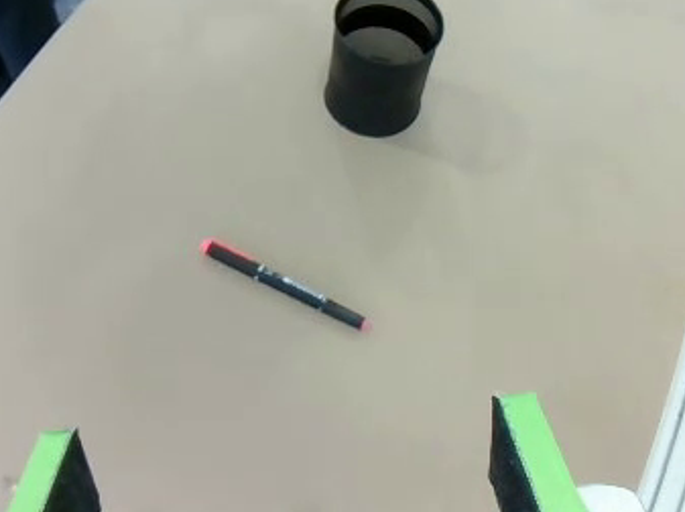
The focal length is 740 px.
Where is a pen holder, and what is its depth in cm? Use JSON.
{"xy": [387, 19], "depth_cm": 56.5}
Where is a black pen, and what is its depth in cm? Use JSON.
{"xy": [210, 246], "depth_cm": 54.8}
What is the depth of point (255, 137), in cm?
59.9
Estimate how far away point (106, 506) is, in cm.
47.2
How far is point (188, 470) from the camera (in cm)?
48.6
